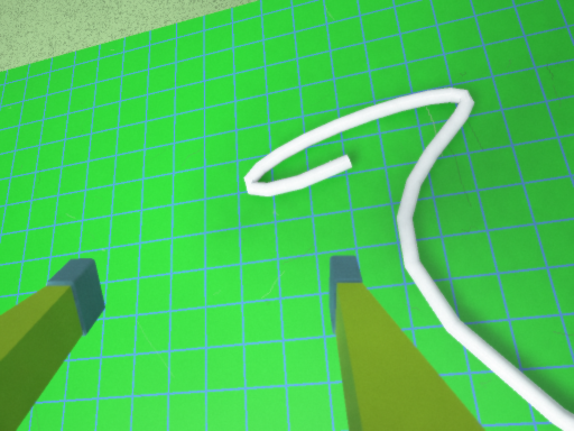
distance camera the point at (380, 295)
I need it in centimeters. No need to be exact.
17
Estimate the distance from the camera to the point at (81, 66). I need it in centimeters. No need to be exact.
26
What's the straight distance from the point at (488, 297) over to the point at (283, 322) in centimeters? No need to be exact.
8
